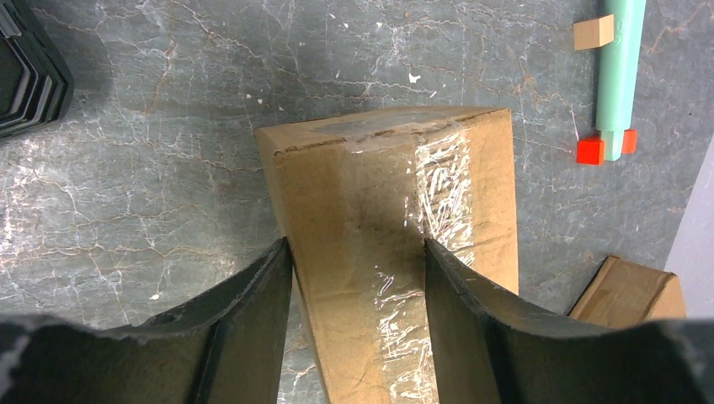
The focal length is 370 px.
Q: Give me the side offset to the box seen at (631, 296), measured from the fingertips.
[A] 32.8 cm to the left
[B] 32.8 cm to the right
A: B
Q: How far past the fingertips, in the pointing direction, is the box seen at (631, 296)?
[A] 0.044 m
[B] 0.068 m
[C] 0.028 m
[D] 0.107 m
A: D
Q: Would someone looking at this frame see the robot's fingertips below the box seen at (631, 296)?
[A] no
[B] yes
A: A
